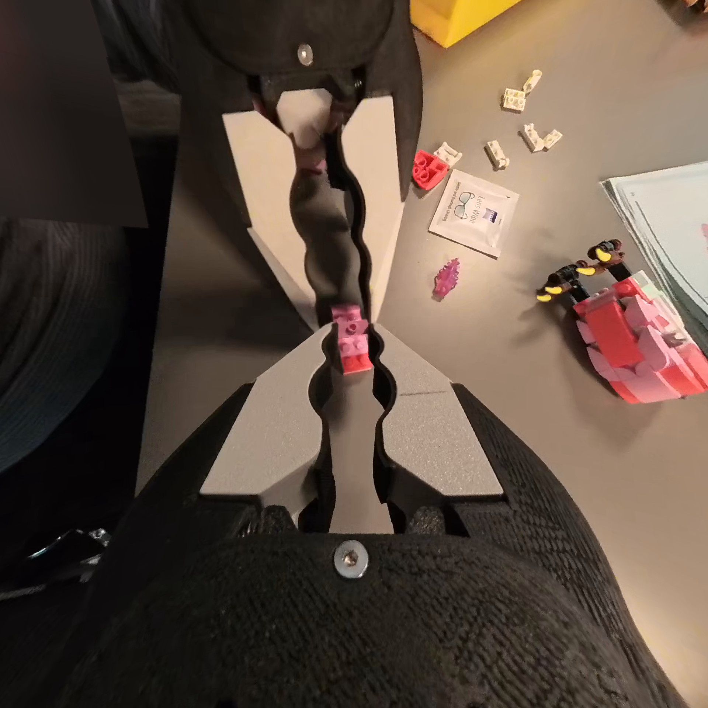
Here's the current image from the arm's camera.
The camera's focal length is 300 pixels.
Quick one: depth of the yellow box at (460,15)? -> 0.223 m
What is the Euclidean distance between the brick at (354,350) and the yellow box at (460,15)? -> 0.274 m
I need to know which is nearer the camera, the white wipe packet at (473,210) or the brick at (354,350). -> The brick
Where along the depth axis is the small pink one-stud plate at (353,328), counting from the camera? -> 0.152 m
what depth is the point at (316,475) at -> 0.071 m
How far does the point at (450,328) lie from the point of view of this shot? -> 0.181 m
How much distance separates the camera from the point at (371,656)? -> 0.040 m
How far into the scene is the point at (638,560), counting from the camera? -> 0.153 m
